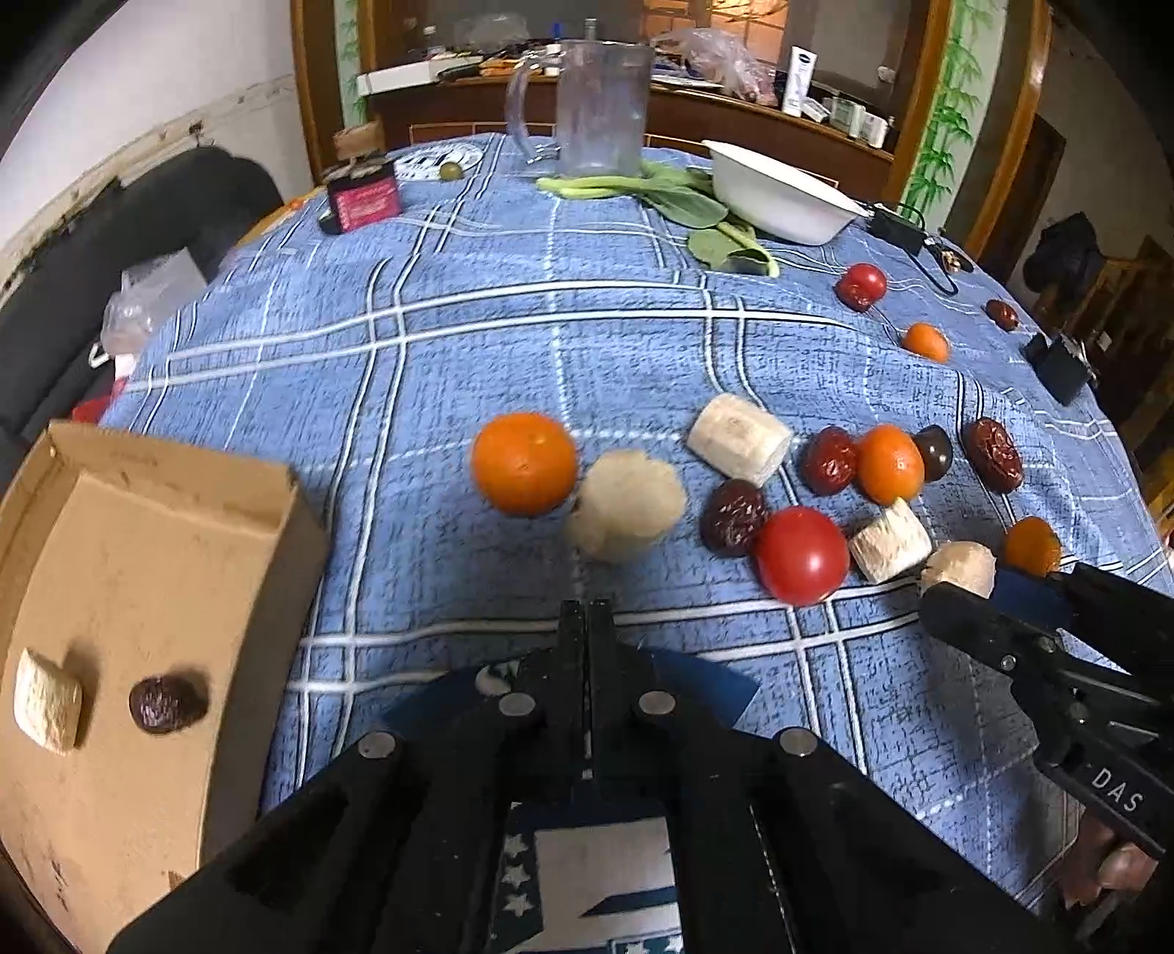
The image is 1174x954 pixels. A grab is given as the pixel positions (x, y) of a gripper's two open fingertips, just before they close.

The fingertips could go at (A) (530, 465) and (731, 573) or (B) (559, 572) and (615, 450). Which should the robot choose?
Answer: B

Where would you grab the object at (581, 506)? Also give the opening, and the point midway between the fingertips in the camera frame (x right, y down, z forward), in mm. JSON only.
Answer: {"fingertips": [[624, 429], [629, 632]], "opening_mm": 75, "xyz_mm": [13, 8, 143]}

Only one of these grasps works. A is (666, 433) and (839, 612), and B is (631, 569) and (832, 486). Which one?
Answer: A

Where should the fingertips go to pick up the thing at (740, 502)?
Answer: [[690, 418], [814, 629]]

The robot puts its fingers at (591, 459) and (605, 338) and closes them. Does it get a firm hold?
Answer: No

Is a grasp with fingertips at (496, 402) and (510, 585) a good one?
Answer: Yes

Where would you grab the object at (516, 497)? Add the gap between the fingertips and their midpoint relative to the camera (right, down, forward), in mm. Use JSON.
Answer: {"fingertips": [[501, 573], [547, 404]], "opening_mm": 70, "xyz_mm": [-20, -5, 148]}

